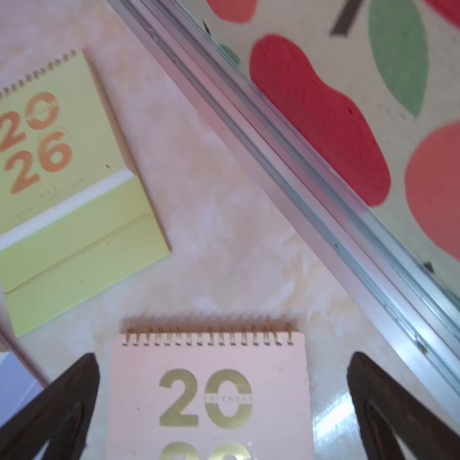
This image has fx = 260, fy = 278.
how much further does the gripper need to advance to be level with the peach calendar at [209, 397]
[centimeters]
6.0cm

